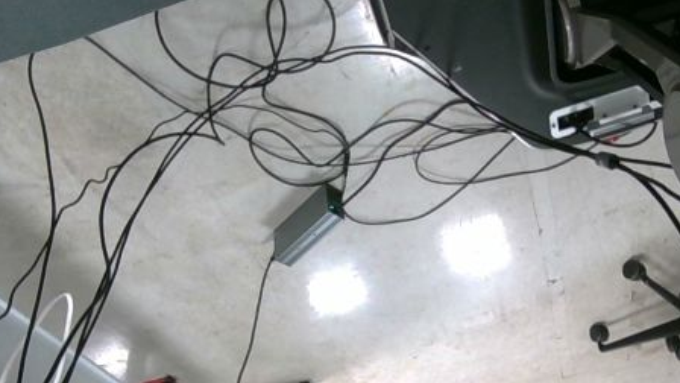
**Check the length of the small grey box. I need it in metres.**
0.23 m

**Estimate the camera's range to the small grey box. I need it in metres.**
1.38 m

